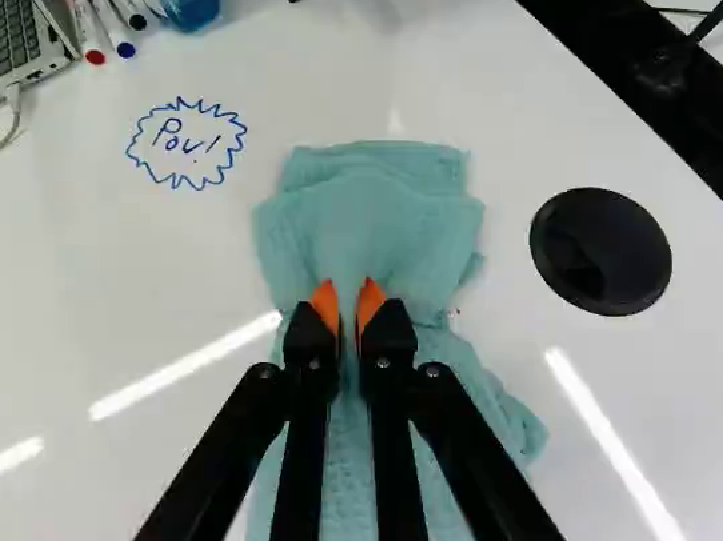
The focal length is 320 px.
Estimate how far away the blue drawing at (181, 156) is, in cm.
29.6
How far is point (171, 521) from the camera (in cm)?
7.8
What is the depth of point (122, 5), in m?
0.32
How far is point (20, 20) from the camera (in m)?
0.34
